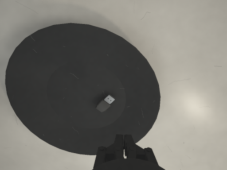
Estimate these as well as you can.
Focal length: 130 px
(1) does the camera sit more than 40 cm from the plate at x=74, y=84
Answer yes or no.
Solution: No
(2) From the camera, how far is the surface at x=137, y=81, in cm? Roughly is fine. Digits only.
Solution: 17
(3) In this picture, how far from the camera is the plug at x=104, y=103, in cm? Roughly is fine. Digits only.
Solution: 19
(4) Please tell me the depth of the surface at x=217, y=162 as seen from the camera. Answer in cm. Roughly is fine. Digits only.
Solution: 26
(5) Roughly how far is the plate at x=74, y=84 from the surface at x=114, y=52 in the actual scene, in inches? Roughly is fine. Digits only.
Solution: 3
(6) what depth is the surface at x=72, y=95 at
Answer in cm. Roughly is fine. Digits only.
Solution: 20
